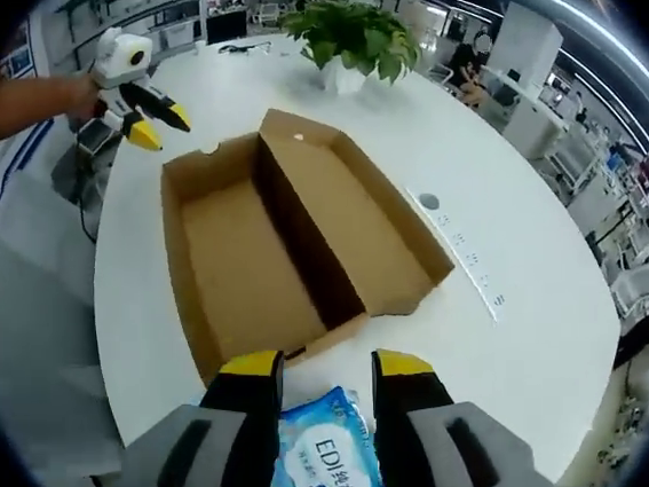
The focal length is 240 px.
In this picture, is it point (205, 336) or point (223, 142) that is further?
point (223, 142)

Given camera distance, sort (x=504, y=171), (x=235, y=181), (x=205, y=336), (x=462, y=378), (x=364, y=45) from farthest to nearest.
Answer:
(x=504, y=171) → (x=364, y=45) → (x=235, y=181) → (x=462, y=378) → (x=205, y=336)

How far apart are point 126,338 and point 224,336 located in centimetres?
15.8

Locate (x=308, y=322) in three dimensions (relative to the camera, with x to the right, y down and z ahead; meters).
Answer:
(-0.019, 0.093, 0.272)

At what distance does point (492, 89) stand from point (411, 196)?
185.09 inches

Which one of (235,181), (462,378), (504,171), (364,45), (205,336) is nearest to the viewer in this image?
(205,336)

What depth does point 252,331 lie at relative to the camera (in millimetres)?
260

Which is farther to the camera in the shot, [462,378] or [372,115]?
[372,115]

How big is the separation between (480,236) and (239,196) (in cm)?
42.2

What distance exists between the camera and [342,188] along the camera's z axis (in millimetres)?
337

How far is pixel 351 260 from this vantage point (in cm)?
24.1

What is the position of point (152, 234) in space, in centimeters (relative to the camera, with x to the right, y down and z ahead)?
(-27.7, -1.5, 31.8)

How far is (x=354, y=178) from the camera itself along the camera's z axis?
381 millimetres

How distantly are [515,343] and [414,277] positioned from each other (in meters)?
0.222

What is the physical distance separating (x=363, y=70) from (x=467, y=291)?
56.1 cm

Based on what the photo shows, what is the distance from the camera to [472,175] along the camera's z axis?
468mm

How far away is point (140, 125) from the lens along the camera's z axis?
0.189 metres

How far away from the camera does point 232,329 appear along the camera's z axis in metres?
0.258

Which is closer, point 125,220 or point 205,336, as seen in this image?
point 205,336

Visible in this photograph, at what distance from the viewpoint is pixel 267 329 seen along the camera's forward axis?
0.264 metres

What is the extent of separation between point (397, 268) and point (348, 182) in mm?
155

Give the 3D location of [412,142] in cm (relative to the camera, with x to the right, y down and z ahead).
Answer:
(20.5, -23.5, 50.2)

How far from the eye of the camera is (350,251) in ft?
0.822
